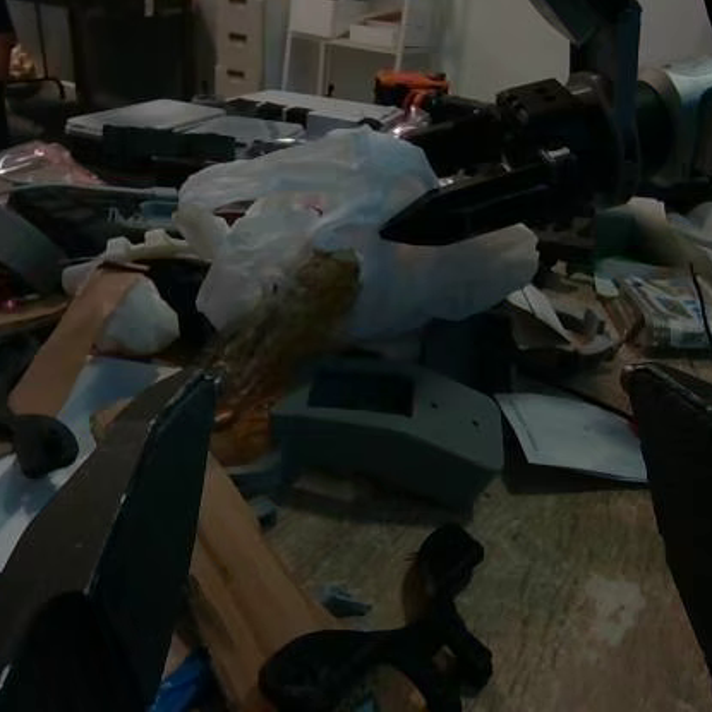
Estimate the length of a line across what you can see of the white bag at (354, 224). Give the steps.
Physical size ≈ 9.9 cm
Endpoints: (332, 137), (382, 336)
Size in the image = sqrt((382 - 332)^2 + (336 - 137)^2) = 205 px
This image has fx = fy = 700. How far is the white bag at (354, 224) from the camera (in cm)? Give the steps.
Distance from the camera = focal length * physical size / size in the image = 700 * 9.9 / 205 = 33.8 cm
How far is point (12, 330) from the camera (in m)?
0.353
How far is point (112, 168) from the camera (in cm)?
64.8
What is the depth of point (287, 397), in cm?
30.4
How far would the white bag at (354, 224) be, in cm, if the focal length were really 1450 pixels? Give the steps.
Distance from the camera = focal length * physical size / size in the image = 1450 * 9.9 / 205 = 70.0 cm
